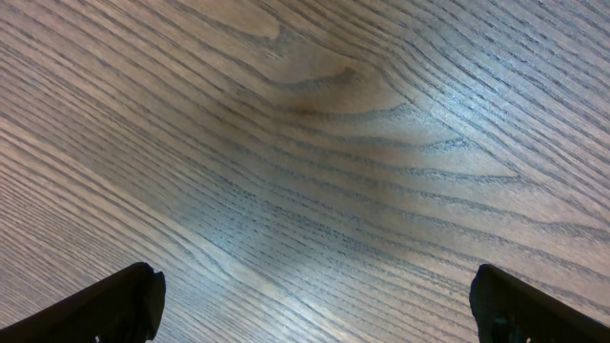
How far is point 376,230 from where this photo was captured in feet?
0.53

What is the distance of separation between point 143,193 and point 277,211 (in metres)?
0.08

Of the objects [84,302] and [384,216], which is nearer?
[84,302]

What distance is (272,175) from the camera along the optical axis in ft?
0.52

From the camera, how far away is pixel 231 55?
145 millimetres

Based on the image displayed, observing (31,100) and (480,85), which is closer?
(480,85)

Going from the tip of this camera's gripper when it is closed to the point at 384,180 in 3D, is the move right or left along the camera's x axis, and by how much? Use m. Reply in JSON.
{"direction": "right", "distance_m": 0.040}

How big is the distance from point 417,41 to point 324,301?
14.3 centimetres

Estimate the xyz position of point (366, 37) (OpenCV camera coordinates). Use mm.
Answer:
(26, -59, 135)

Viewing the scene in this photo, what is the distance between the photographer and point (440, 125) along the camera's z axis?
141mm

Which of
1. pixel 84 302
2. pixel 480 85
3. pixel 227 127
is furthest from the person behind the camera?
pixel 227 127

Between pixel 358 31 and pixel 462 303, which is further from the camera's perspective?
pixel 462 303

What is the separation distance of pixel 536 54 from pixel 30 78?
0.24 meters

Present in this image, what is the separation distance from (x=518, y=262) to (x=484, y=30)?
11.4 cm

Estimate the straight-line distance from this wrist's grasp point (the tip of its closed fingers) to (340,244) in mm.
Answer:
73

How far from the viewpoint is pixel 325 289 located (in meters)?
0.17

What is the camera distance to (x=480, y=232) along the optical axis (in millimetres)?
154

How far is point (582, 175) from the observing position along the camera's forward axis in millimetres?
140

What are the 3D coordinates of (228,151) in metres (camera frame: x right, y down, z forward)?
(-0.040, -0.010, 0.159)

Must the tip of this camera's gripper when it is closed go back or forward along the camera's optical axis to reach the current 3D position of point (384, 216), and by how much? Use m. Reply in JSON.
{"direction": "forward", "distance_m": 0.063}

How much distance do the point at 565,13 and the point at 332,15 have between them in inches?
3.68

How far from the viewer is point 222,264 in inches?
7.08

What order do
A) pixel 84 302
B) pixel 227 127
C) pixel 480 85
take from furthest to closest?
pixel 227 127 > pixel 480 85 > pixel 84 302

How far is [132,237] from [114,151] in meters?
0.05

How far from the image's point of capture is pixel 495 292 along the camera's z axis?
82mm

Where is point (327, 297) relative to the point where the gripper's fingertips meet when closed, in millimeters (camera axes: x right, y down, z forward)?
(13, 38, 81)

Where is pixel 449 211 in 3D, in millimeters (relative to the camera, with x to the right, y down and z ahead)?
(71, 19, 153)
